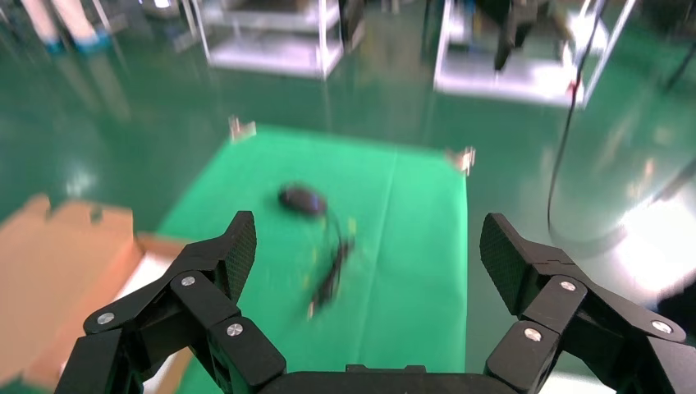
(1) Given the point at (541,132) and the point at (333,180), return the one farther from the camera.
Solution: The point at (541,132).
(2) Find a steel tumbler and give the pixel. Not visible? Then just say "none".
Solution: none
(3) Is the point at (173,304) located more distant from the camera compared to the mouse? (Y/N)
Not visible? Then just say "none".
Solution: N.
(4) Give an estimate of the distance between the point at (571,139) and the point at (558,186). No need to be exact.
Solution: Approx. 0.49 m.
